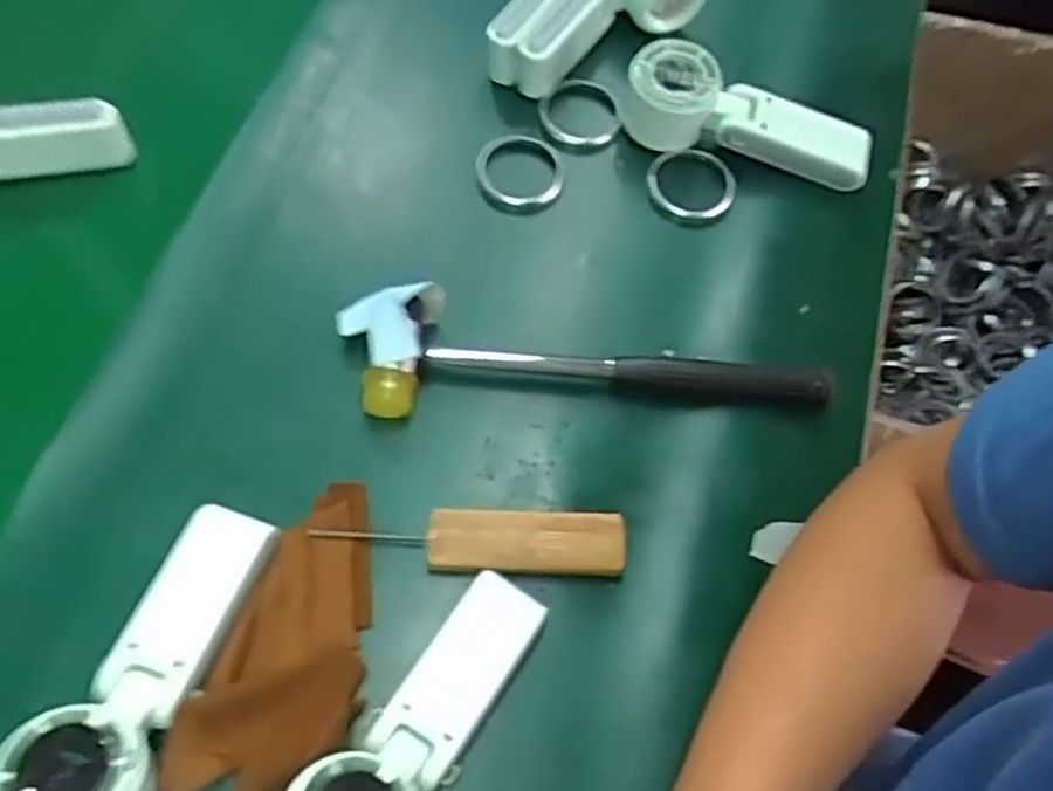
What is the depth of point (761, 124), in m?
0.544
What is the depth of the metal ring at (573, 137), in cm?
59.4
